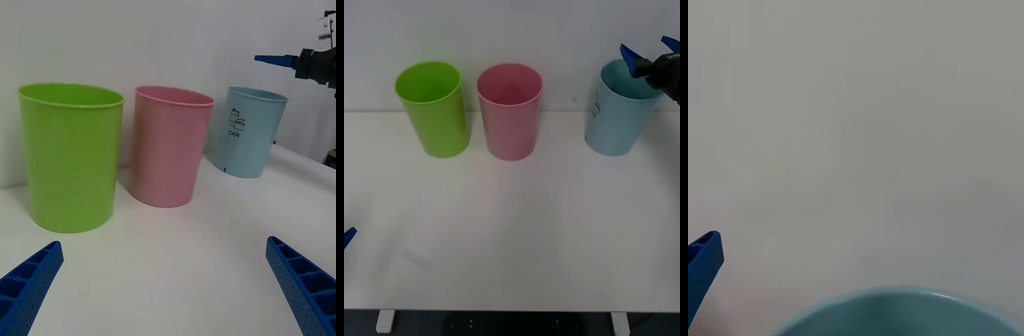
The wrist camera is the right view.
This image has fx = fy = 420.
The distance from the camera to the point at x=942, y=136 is 9.1 inches.
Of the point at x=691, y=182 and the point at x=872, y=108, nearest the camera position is the point at x=872, y=108.
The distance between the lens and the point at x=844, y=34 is 8.9 inches.
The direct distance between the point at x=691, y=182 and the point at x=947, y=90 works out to 8.6 inches.
